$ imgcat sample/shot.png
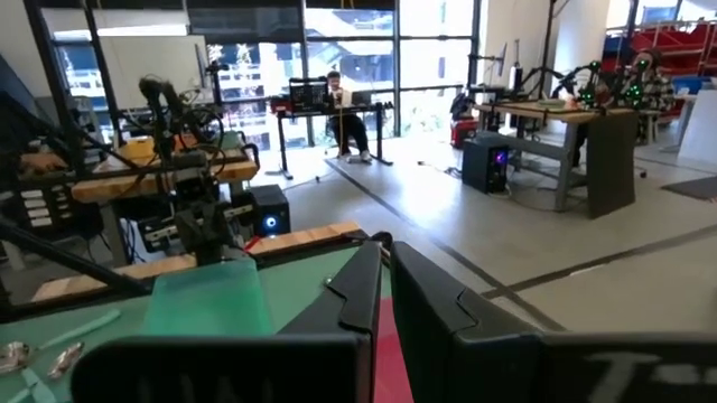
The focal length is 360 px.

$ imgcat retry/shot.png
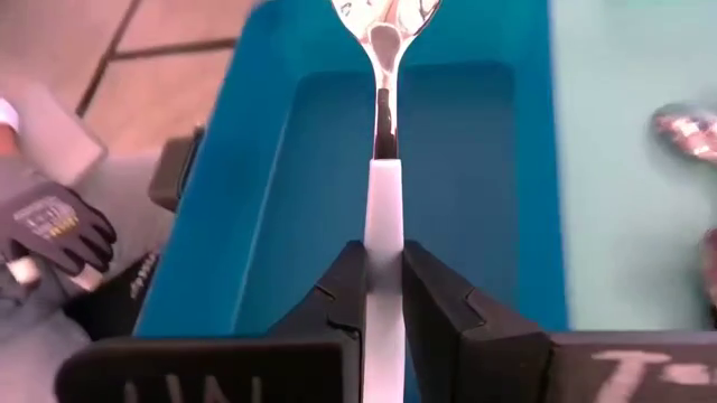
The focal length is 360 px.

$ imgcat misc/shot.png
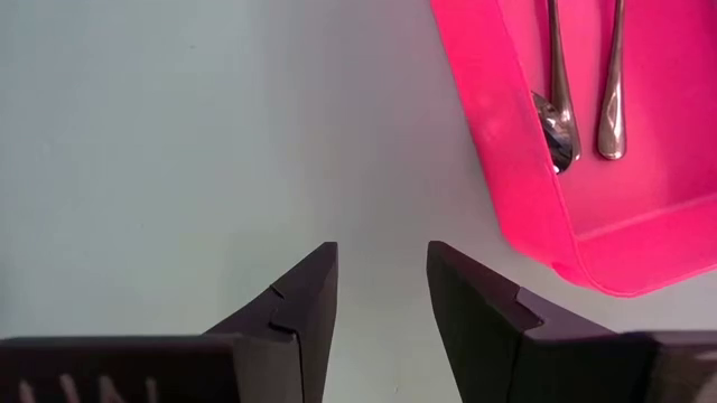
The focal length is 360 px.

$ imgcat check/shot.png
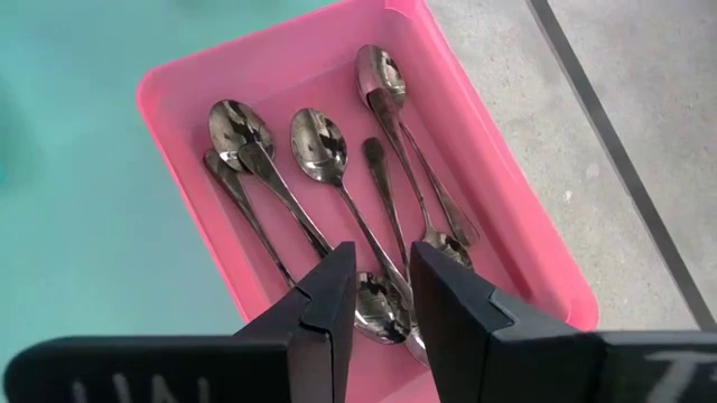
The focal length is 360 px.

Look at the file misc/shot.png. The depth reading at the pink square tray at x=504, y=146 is 0.17 metres.
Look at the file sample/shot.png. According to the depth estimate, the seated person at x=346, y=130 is 3.09 metres from the camera.
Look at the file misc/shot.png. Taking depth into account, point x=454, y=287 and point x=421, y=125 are 0.13 metres apart.
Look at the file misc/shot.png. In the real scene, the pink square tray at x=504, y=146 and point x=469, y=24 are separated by 0.06 metres, point to point.
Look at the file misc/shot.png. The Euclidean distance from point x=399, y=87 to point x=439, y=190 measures 0.06 metres.
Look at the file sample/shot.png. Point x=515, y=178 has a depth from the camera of 3.20 metres.
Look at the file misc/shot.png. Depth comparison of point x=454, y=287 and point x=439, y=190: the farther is point x=439, y=190.
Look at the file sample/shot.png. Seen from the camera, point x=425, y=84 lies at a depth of 3.50 metres.
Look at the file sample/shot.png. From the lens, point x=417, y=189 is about 3.01 metres away.
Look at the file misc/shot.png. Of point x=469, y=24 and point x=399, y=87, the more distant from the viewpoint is point x=399, y=87.
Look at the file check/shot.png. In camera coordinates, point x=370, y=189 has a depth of 0.27 metres.
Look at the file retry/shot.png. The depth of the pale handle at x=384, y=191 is 0.10 metres.
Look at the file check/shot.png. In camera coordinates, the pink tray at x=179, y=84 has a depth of 0.21 metres.
